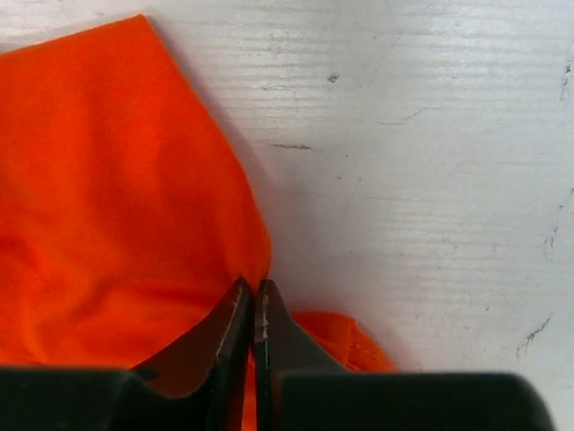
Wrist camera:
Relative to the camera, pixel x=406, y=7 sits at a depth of 12.6 cm.
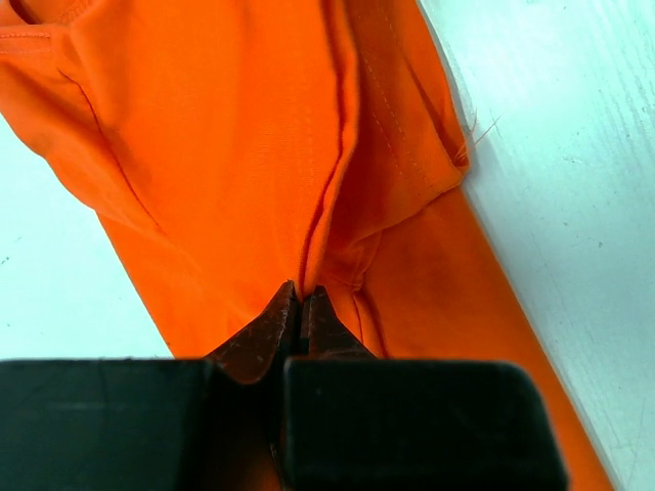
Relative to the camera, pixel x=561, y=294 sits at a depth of 15.8 cm.
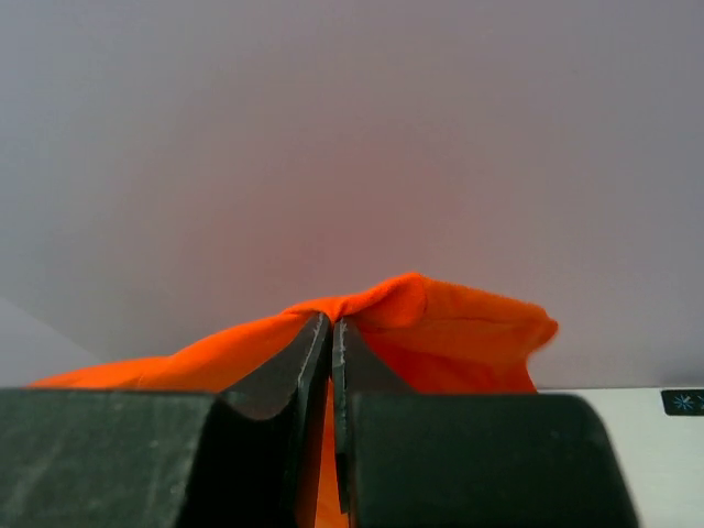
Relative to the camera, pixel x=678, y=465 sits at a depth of 48.6 cm.
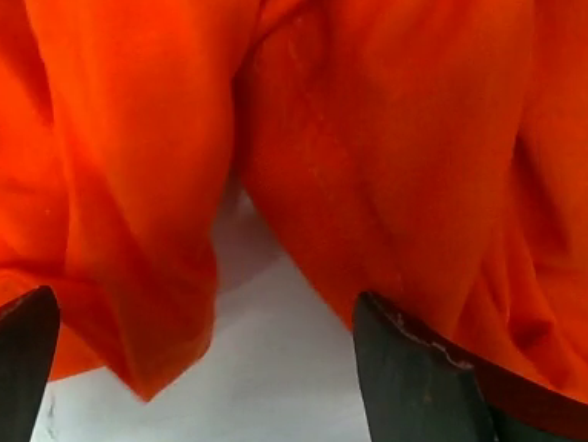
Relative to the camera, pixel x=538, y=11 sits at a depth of 13.2 cm.
